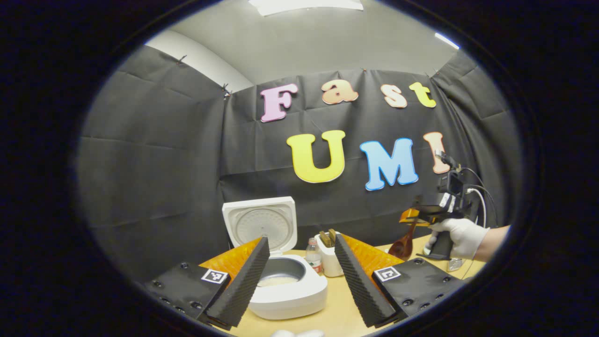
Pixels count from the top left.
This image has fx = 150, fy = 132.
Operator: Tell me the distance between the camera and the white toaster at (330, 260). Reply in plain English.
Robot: The white toaster at (330, 260) sits about 0.484 m away.
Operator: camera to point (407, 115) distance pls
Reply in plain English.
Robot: About 0.771 m.
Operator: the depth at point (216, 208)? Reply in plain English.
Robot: I'd estimate 0.897 m.
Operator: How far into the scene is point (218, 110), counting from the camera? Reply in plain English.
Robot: Estimated at 1.042 m.
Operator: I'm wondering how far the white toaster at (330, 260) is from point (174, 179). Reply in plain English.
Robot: Straight line: 0.913 m.
